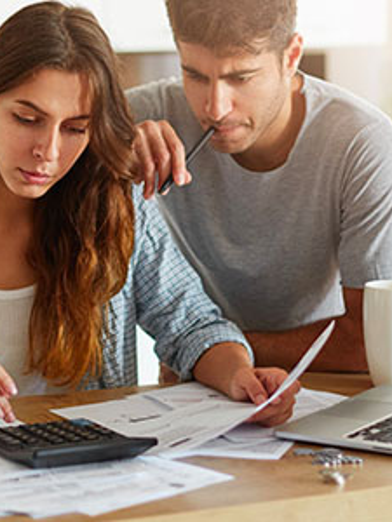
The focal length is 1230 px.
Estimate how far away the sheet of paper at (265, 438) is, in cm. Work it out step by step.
Edges: (169, 455), (346, 396)
Actual size ~ 23.2 cm
Apparent size = sqrt((346 - 169)**2 + (455 - 396)**2) = 187 px
Depth = focal length * actual size / apparent size = 1230 * 23.2 / 187 = 152.6 cm
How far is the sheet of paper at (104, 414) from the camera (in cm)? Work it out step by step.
Edges: (51, 410), (171, 410)
Actual size ~ 16.6 cm
Apparent size = 171 - 51 = 120 px
Depth = focal length * actual size / apparent size = 1230 * 16.6 / 120 = 170.2 cm
